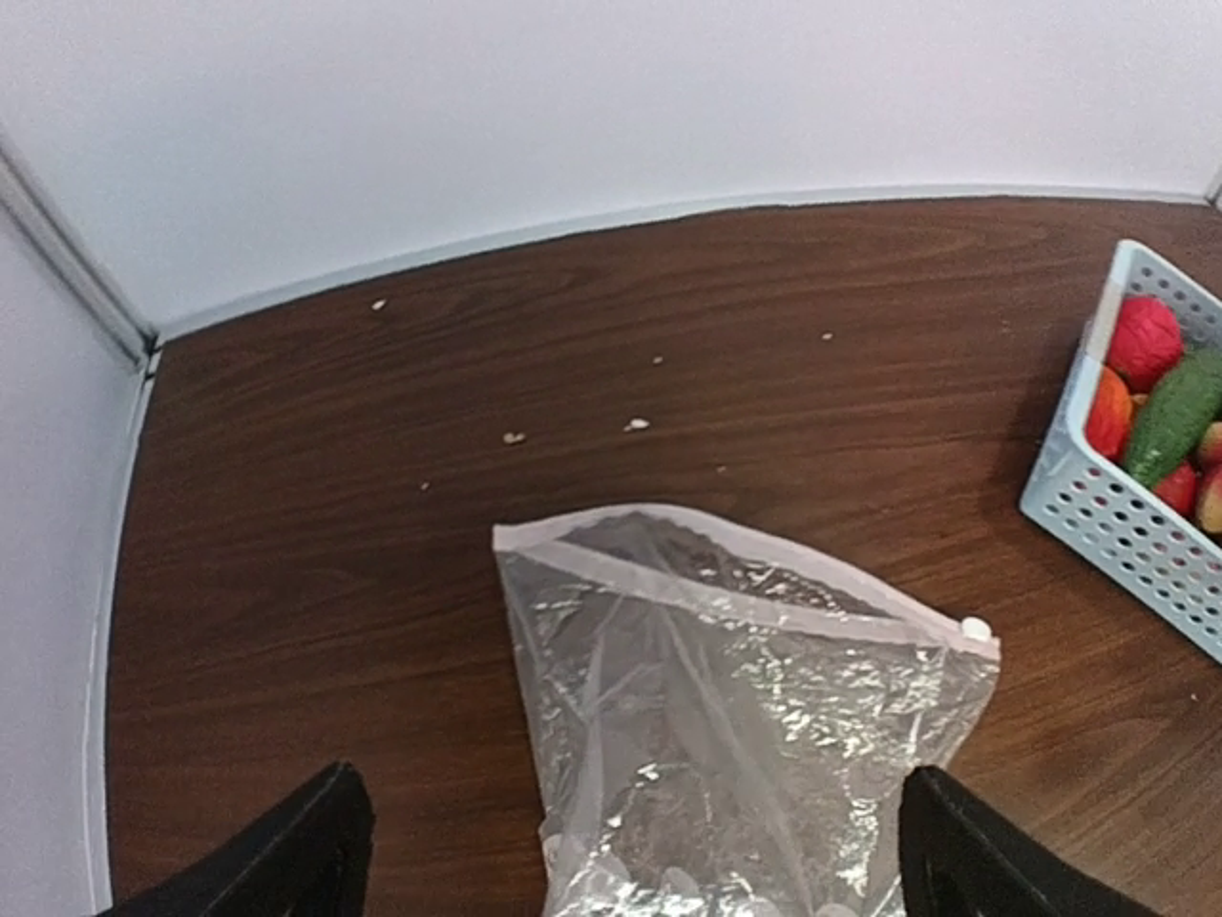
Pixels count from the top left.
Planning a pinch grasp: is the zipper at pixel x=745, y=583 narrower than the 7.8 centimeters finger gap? yep
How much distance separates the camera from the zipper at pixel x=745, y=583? Somewhere near 0.288 meters.
